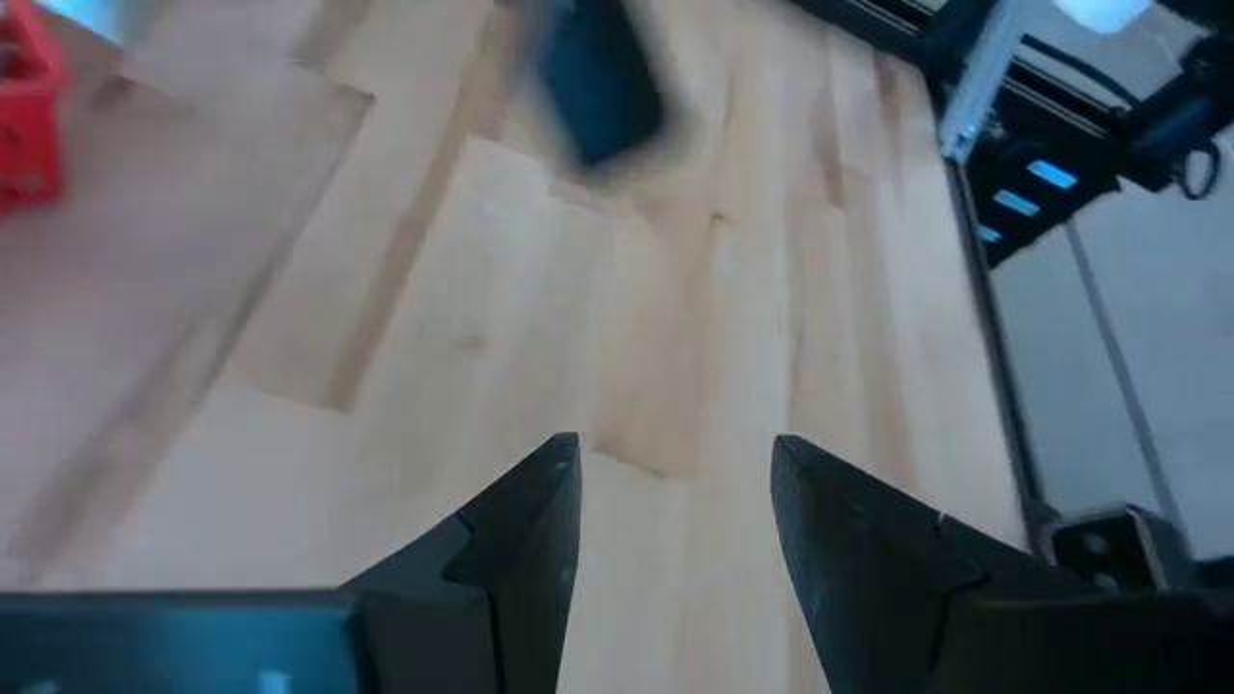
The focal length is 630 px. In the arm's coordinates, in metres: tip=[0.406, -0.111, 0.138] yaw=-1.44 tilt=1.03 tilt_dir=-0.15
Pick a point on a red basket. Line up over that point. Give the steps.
Red basket: pixel (35, 85)
Going straight down, the gripper lands at: (499, 614)
Gap right in the picture: about -0.159 m
Gap up in the picture: about 0.112 m
Picture right, in the arm's axes = (cos(yaw), sin(yaw)) = (cos(-1.44), sin(-1.44)) = (0.130, -0.991)
Picture up, in the arm's axes = (-sin(yaw), cos(yaw)) = (0.991, 0.130)
Move = gap right * picture right + gap up * picture up = -0.159 * (0.130, -0.991) + 0.112 * (0.991, 0.130) = (0.090, 0.172) m
Goal = tip + move = (0.406, -0.111) + (0.090, 0.172) = (0.496, 0.061) m
Length of the move = sqrt(0.090^2 + 0.172^2) = 0.194 m
Lined up to begin with (within 0.02 m)? 0.194 >= 0.02, so no
